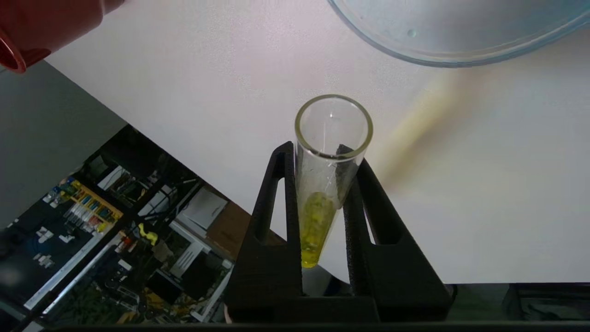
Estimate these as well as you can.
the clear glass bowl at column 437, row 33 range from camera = 104 millimetres
